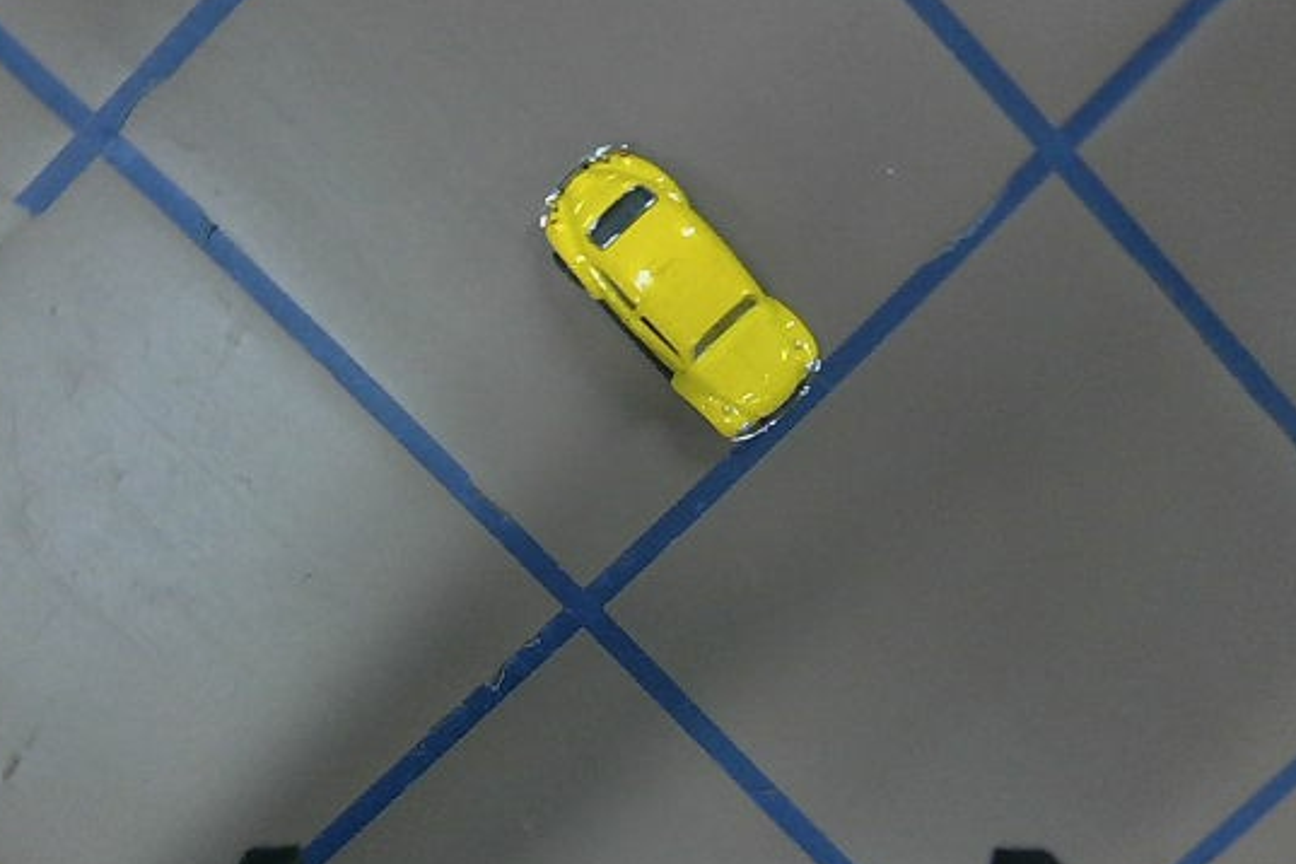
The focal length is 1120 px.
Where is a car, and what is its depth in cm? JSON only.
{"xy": [732, 348], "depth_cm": 36.3}
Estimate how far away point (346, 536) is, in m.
0.395
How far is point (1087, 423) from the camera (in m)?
0.395
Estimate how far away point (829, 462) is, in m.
0.395
